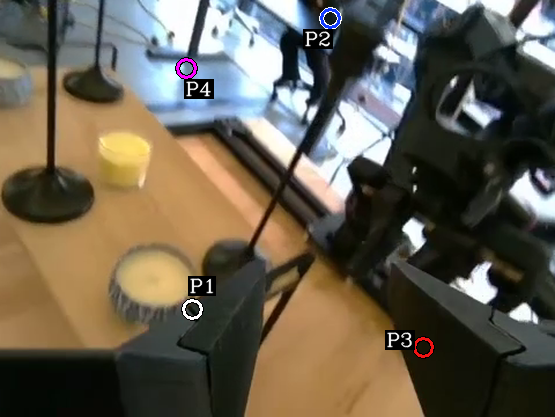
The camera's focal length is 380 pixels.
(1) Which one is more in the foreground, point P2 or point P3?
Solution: Point P3.
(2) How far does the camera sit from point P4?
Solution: 2892 mm.
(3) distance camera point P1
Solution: 73 mm.
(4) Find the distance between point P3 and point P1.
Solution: 51 mm.
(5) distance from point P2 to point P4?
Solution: 1171 mm.
